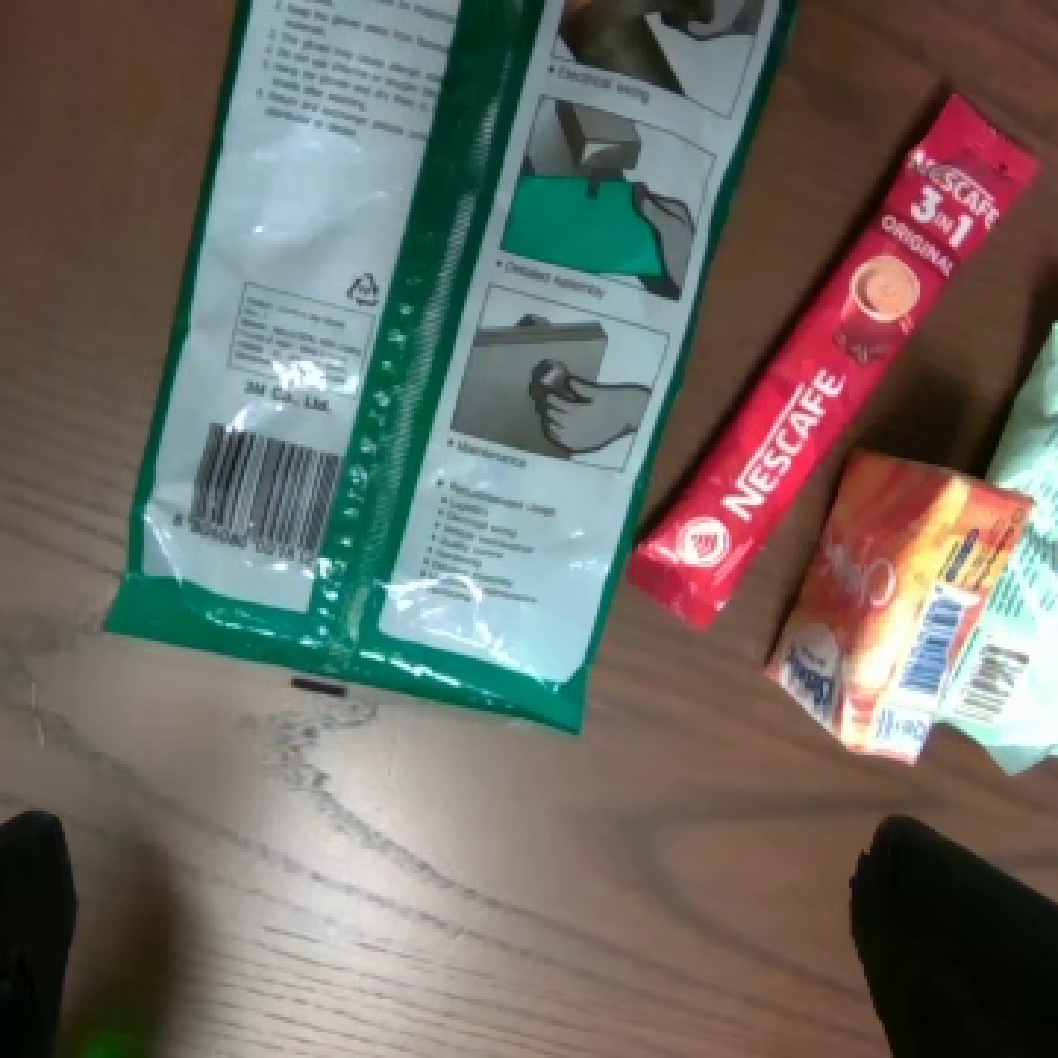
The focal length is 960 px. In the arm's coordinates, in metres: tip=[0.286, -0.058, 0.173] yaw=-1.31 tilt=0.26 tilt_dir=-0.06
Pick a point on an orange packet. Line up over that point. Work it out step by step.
Orange packet: at (924, 527)
Going straight down, the gripper lands at: (404, 525)
Error right in the picture ≈ 0.126 m
Error up in the picture ≈ 0.006 m
Picture right, in the arm's axes = (cos(yaw), sin(yaw)) = (cos(-1.31), sin(-1.31)) = (0.258, -0.966)
Picture up, in the arm's axes = (-sin(yaw), cos(yaw)) = (0.966, 0.258)
Move = error right × picture right + error up × picture up = 0.126 × (0.258, -0.966) + 0.006 × (0.966, 0.258) = (0.038, -0.120) m
Goal = tip + move = (0.286, -0.058) + (0.038, -0.120) = (0.324, -0.178) m
Length of the move = √(0.038² + (-0.120)²) = 0.126 m
Lined up before the move (within 0.02 m)? 0.126 ≥ 0.02, so no
